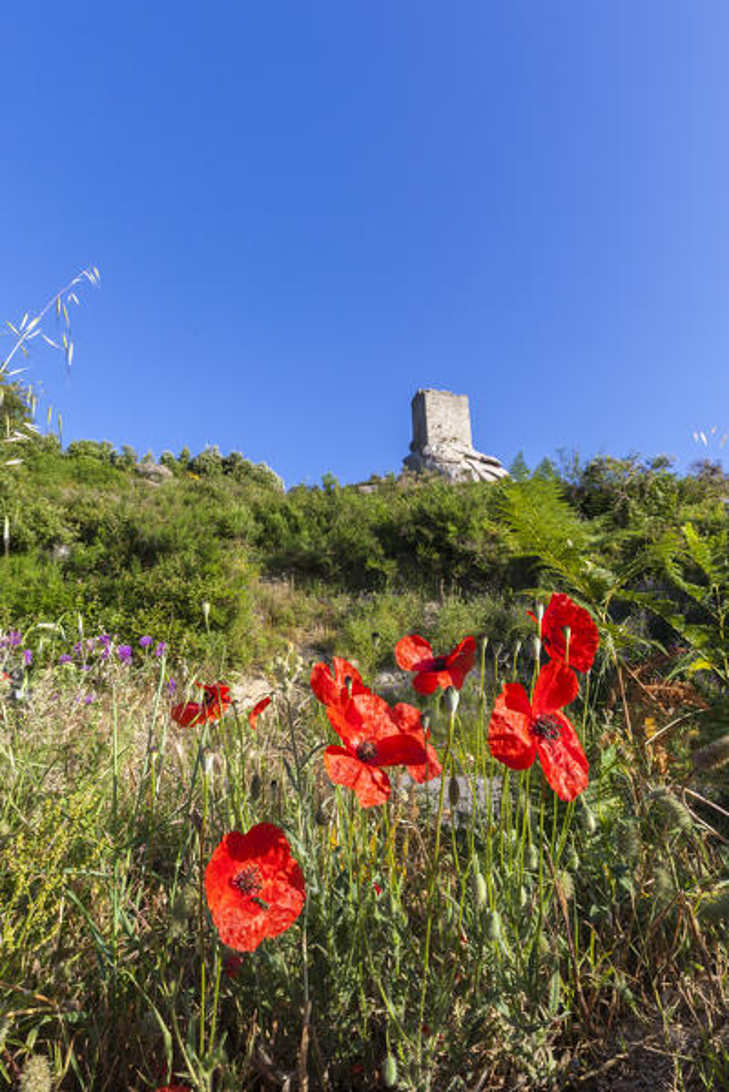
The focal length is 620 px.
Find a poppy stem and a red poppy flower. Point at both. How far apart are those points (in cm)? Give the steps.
Poppy stem: pixel (432, 892), depth ≈ 39.3 cm
Red poppy flower: pixel (540, 730), depth ≈ 40.9 cm
Difference in the image plane ≈ 12.2 cm
Depth difference = 40.9 - 39.3 = 1.6 cm
Total distance = sqrt(difference in the image plane^2 + depth difference^2) = sqrt(12.2^2 + 1.6^2) = 12.3 cm
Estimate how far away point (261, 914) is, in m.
0.354
